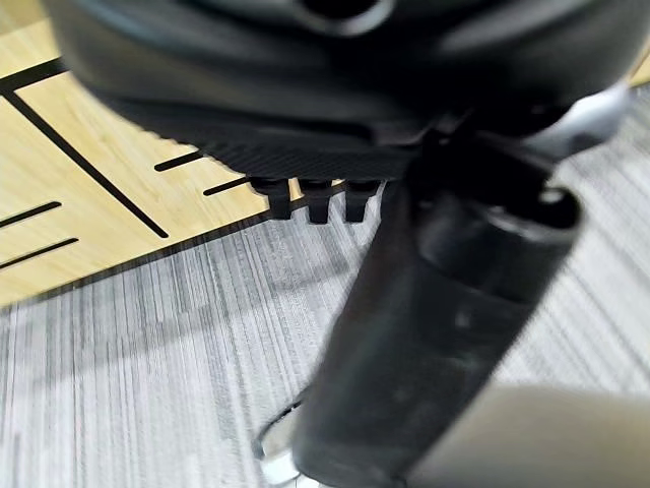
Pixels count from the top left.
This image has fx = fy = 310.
how far apart the spot at (138, 178) and the spot at (333, 327)
A: 34.3 centimetres
B: 100.0 centimetres
C: 58.5 centimetres
C

In this picture, how far from the camera is the spot at (46, 127)?
A: 18.6 centimetres
B: 12.6 centimetres
C: 27.5 centimetres
D: 40.6 centimetres
D

Hey, which is nearer the camera, the spot at (138, 178) or the spot at (267, 283)?
A: the spot at (267, 283)
B: the spot at (138, 178)
B

The spot at (474, 348) — depth?
A: 13.6 centimetres
B: 9.1 centimetres
C: 4.0 centimetres
D: 6.0 centimetres
D

I'd like the distance from the camera to the spot at (333, 327).
A: 8.4 centimetres
B: 5.8 centimetres
C: 4.1 centimetres
D: 12.0 centimetres
A

